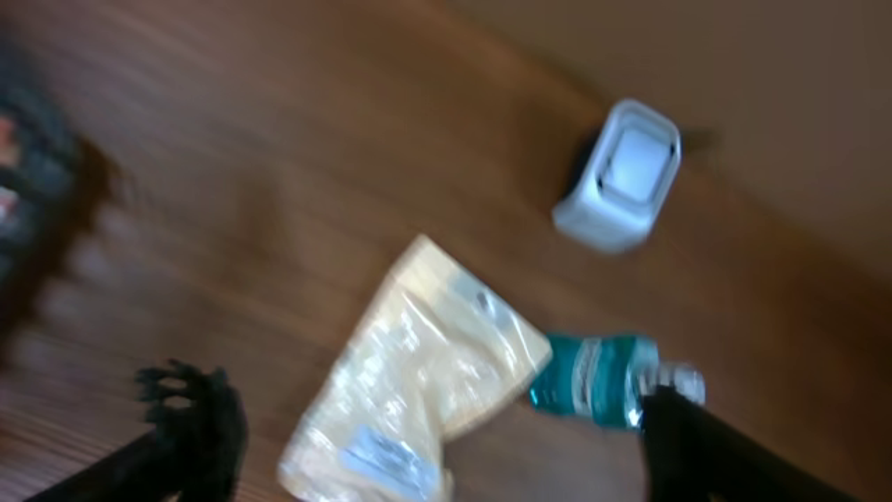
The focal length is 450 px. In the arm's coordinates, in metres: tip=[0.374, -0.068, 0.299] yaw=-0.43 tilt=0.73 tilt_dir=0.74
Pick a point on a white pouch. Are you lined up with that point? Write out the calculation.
White pouch: at (443, 356)
Where the gripper would land if it went straight down: (323, 363)
Offset right in the image ≈ 0.102 m
Offset up in the image ≈ 0.006 m
Image right, in the arm's axes = (cos(yaw), sin(yaw)) = (cos(-0.43), sin(-0.43)) = (0.909, -0.417)
Image up, in the arm's axes = (-sin(yaw), cos(yaw)) = (0.417, 0.909)
Move = offset right × image right + offset up × image up = 0.102 × (0.909, -0.417) + 0.006 × (0.417, 0.909) = (0.095, -0.037) m
New position = tip + move = (0.374, -0.068) + (0.095, -0.037) = (0.469, -0.105) m
Length of the move = √(0.095² + (-0.037)²) = 0.102 m
Lined up (within 0.02 m)? 0.102 ≥ 0.02, so no
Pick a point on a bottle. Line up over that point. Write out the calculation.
Bottle: at (602, 371)
Where the gripper would land if it went straight down: (323, 363)
Offset right in the image ≈ 0.200 m
Offset up in the image ≈ -0.005 m
Image right, in the arm's axes = (cos(yaw), sin(yaw)) = (cos(-0.43), sin(-0.43)) = (0.909, -0.417)
Image up, in the arm's axes = (-sin(yaw), cos(yaw)) = (0.417, 0.909)
Move = offset right × image right + offset up × image up = 0.200 × (0.909, -0.417) + (-0.005) × (0.417, 0.909) = (0.180, -0.088) m
New position = tip + move = (0.374, -0.068) + (0.180, -0.088) = (0.554, -0.156) m
Length of the move = √(0.180² + (-0.088)²) = 0.200 m
Already lined up (within 0.02 m)? 0.200 ≥ 0.02, so no
